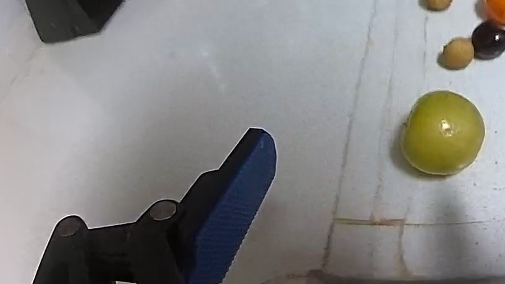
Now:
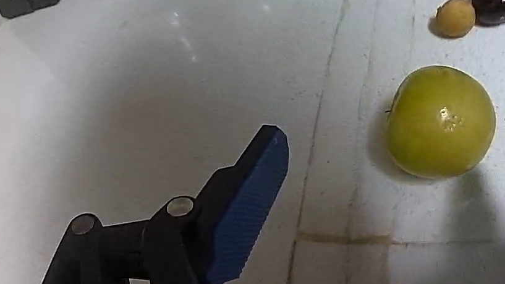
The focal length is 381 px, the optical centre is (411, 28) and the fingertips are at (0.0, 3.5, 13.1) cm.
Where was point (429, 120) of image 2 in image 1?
[434, 130]
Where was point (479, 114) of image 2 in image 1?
[471, 125]
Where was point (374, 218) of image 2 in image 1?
[393, 206]
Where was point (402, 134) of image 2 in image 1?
[415, 142]
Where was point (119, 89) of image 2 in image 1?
[154, 111]
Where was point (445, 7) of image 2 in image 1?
[450, 45]
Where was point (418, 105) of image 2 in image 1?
[426, 119]
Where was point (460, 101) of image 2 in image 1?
[457, 115]
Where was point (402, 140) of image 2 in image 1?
[415, 147]
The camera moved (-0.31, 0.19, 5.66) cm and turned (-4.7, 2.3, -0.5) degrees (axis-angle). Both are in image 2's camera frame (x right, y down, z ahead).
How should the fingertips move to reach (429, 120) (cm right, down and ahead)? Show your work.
In image 1: (434, 130)
Lens distortion: too large to triangulate
Depth by eye ~ 13.9 cm
Right of the camera = (x - centre x) * depth / focal length = (429 - 411) * 13.9 / 381 = 0.7 cm
Down from the camera = (y - centre y) * depth / focal length = (120 - 28) * 13.9 / 381 = 3.4 cm
Offset = (right, down, depth) - fingertips = (0.7, 3.4, 13.9) - (0.0, 3.5, 13.1) = (0.7, -0.1, 0.8) cm
Between the fingers? maybe
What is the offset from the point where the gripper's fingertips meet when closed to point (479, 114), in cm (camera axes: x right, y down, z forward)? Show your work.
In image 1: (471, 125)
Lens distortion: small
Corrected for the turn = (471, 125) rotated by (4.7, -2.3, 0.5) degrees = (454, 92)
Disparity in x = 454 - 479 = -25 px
Pixels from centre = 454 - 411 = 43 px
Depth = (focal length * move right - pixels from centre * move ahead) / disparity = (381 * (-0.31) - 43 * 5.66) / (-25) = (-118.11 - 243.38) / (-25) = -361.49 / (-25) = 14.5 cm
Right of the camera ~ 2.6 cm
Down from the camera ~ 3.4 cm
Offset = (right, down, depth) - fingertips = (2.6, 3.4, 14.5) - (0.0, 3.5, 13.1) = (2.6, -0.1, 1.4) cm
Between the fingers? maybe
